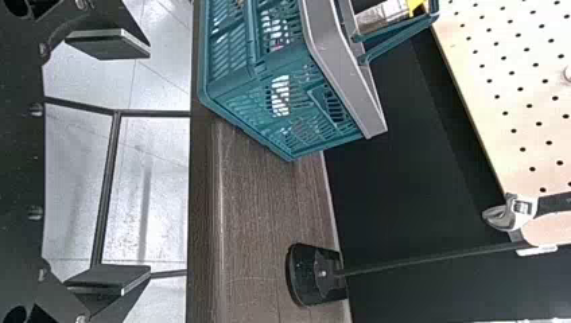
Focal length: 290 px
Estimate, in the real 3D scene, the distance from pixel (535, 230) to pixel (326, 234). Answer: 27 centimetres
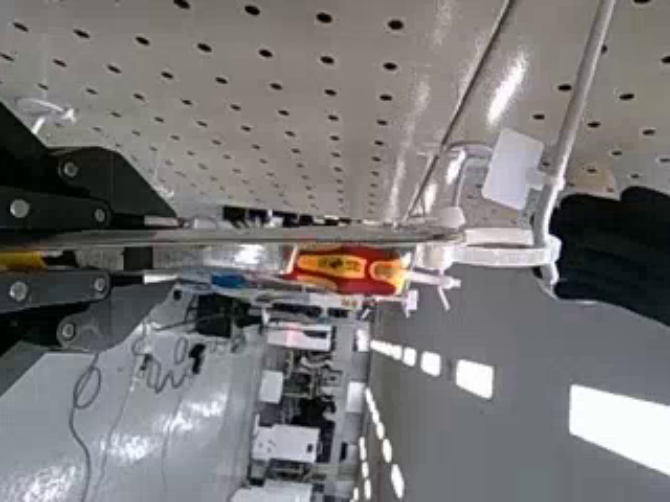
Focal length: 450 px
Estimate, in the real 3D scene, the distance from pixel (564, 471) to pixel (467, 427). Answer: 127 centimetres
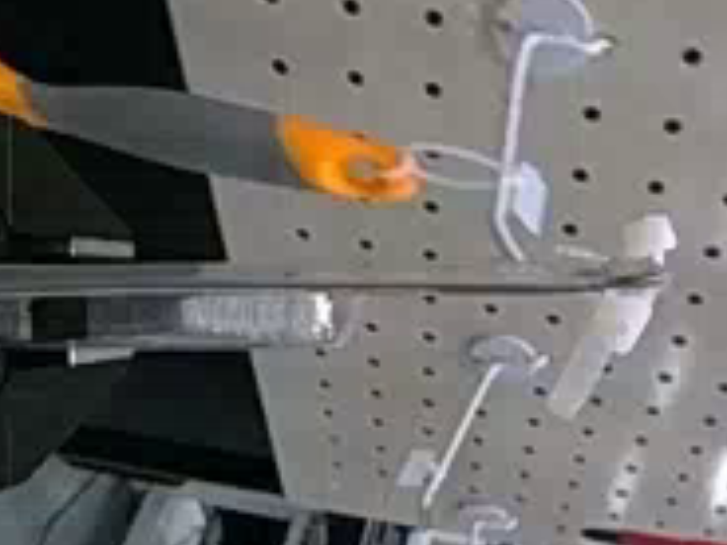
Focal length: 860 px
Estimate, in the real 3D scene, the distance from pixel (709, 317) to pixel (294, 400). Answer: 24 centimetres
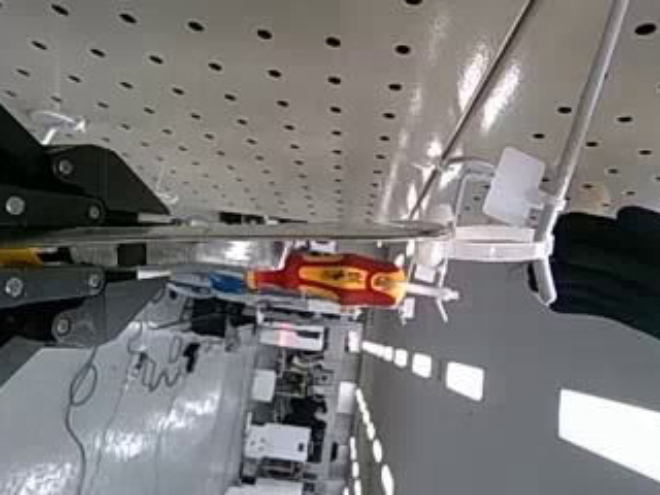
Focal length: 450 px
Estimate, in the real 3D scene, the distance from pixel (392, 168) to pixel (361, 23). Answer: 15 centimetres
